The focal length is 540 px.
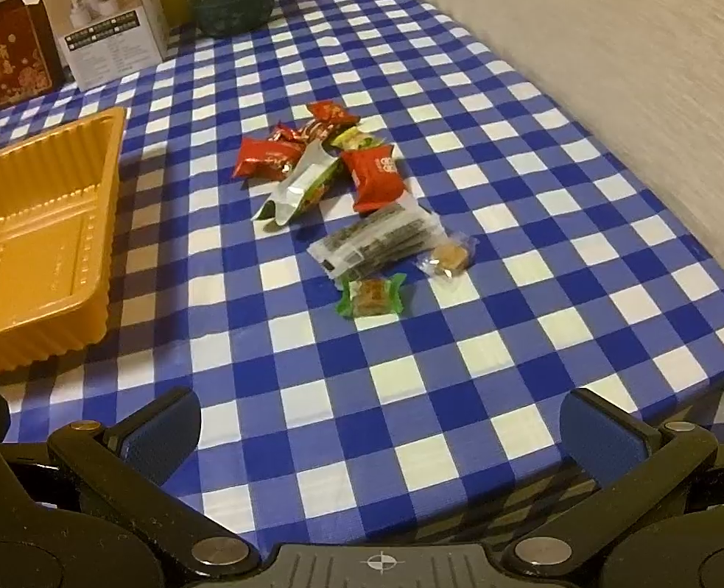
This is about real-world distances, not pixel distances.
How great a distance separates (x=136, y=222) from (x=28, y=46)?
440 millimetres

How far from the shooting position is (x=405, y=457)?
28.8 cm

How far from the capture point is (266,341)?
1.157 ft

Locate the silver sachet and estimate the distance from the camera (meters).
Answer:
(302, 190), 0.417 meters

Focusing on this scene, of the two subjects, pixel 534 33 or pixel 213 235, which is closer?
pixel 213 235

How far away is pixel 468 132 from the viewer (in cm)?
48.7

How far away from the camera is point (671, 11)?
0.310 metres

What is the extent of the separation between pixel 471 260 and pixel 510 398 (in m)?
0.111

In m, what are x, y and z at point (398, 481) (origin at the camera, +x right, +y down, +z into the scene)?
(0.019, 0.099, 0.279)

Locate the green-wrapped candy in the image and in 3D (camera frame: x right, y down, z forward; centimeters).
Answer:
(372, 296), at (0.7, 0.2, 34.9)

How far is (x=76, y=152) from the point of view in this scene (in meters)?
0.481

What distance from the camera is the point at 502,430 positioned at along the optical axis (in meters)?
0.290

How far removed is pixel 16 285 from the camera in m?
0.419

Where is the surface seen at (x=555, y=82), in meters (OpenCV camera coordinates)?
(0.194, -0.211, 0.501)

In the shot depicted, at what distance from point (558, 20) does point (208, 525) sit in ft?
1.721

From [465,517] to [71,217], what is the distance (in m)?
0.431

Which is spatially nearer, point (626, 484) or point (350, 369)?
point (626, 484)

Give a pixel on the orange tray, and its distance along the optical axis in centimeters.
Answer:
[15,252], 45.2 centimeters

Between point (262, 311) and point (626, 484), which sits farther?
point (262, 311)

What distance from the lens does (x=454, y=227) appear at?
0.402 metres
